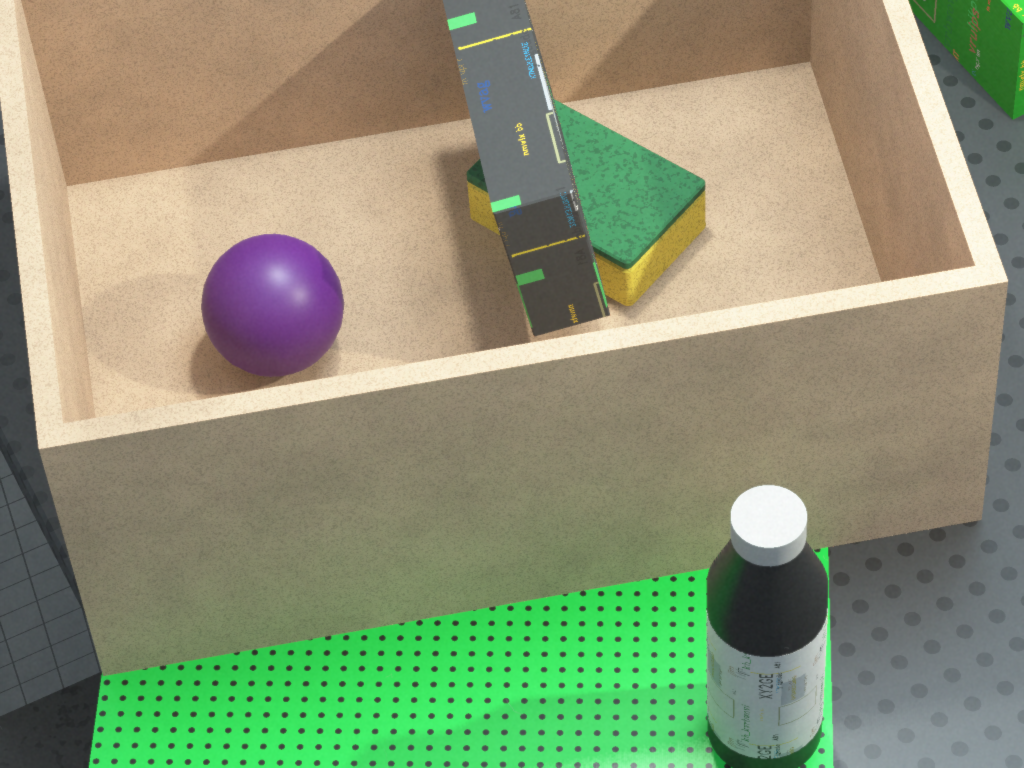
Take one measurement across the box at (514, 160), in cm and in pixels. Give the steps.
Real size ≈ 3.8 cm
Opposite edges: (483, 169), (566, 148)
Apparent size = sqrt((566 - 483)^2 + (169 - 148)^2) = 86 px
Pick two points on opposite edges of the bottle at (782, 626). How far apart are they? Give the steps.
Real size ≈ 4.9 cm
Opposite edges: (706, 626), (826, 626)
Apparent size = 826 - 706 = 120 px
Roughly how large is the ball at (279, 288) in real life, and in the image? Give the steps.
Real size ≈ 6.5 cm
Opposite edges: (240, 368), (303, 242)
Apparent size = sqrt((303 - 240)^2 + (368 - 242)^2) = 141 px
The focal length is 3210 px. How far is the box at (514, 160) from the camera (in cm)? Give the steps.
Depth = focal length * real size / apparent size = 3210 * 3.8 / 86 = 141.8 cm
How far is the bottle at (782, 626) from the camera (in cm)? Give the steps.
Depth = focal length * real size / apparent size = 3210 * 4.9 / 120 = 131.1 cm
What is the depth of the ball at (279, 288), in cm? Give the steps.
Depth = focal length * real size / apparent size = 3210 * 6.5 / 141 = 148.0 cm
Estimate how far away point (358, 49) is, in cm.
156.0
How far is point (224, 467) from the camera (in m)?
1.322
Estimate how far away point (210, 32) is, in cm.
153.3
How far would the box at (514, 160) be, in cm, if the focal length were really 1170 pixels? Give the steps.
Depth = focal length * real size / apparent size = 1170 * 3.8 / 86 = 51.7 cm
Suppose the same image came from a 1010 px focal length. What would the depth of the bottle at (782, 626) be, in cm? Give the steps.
Depth = focal length * real size / apparent size = 1010 * 4.9 / 120 = 41.2 cm
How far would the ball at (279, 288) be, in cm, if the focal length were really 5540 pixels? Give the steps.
Depth = focal length * real size / apparent size = 5540 * 6.5 / 141 = 255.4 cm
